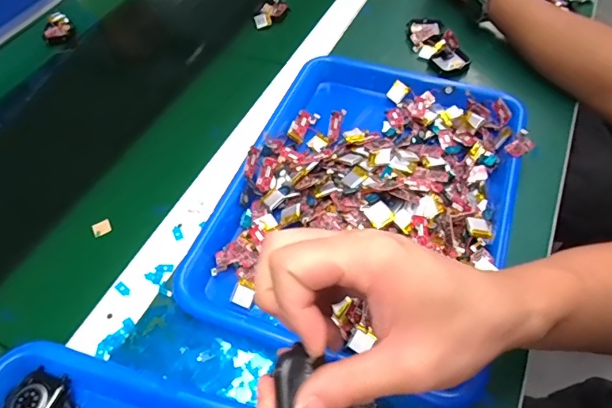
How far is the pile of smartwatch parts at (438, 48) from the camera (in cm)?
56.0
